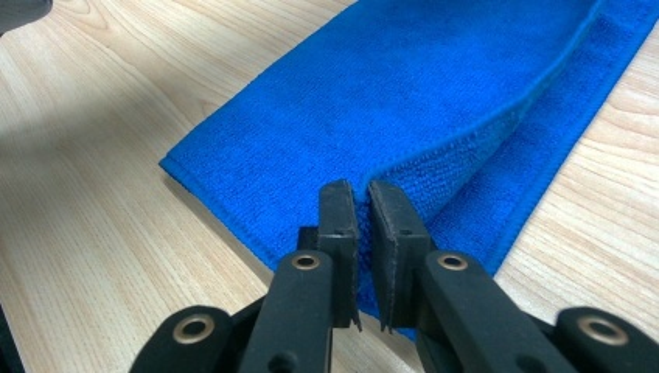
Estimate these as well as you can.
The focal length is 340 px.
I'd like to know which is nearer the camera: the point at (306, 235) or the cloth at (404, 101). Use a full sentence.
Between the point at (306, 235) and the cloth at (404, 101), the one closer to the camera is the point at (306, 235).

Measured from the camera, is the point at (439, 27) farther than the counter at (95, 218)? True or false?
True

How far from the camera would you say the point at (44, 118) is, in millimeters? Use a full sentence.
The picture puts the point at (44, 118) at a depth of 214 millimeters.

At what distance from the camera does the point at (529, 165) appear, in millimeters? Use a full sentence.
Seen from the camera, the point at (529, 165) lies at a depth of 134 millimeters.

